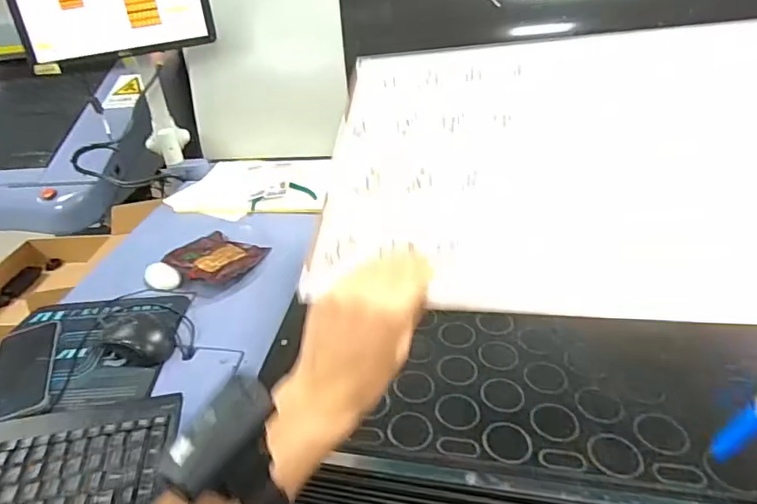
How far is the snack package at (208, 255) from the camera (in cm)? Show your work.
Opposite edges: (161, 261), (269, 248)
Physical size: about 18.2 cm
Size in the image = sqrt((269 - 161)^2 + (261 - 248)^2) = 109 px
Focal length: about 500 px
Distance = focal length * physical size / size in the image = 500 * 18.2 / 109 = 83.5 cm
